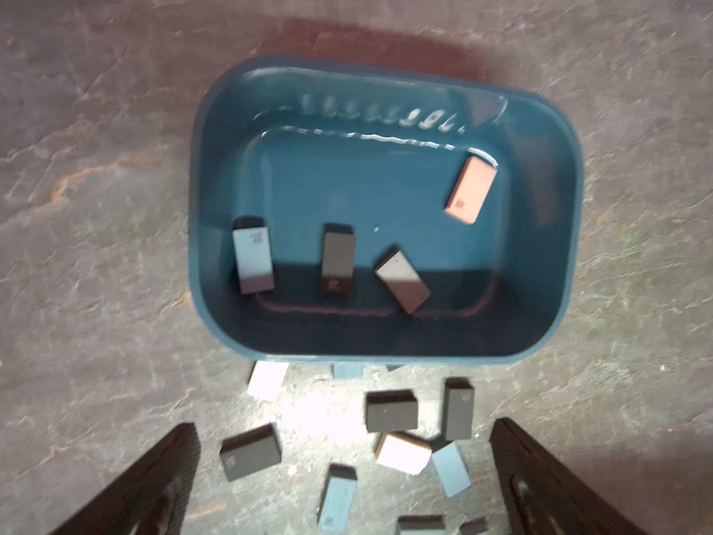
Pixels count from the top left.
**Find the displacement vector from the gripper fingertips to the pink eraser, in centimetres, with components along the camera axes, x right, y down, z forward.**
(10.1, -10.7, 14.7)

